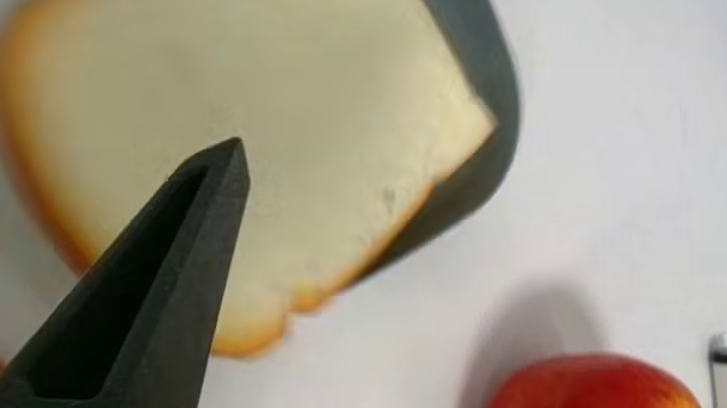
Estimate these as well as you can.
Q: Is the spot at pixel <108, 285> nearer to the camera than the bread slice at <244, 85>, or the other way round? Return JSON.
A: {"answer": "spot at pixel <108, 285>"}
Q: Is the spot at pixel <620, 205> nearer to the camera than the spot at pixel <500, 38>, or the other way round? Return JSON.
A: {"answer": "spot at pixel <500, 38>"}
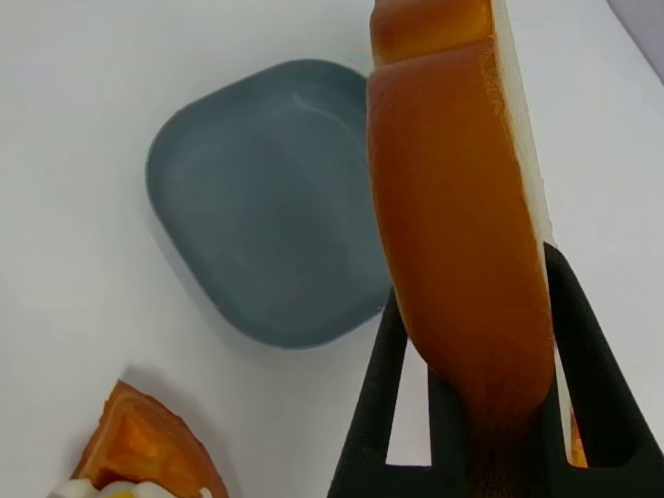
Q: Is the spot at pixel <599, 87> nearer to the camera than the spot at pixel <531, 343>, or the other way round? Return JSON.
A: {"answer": "spot at pixel <531, 343>"}
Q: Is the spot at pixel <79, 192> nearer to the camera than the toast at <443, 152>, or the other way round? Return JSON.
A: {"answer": "toast at <443, 152>"}
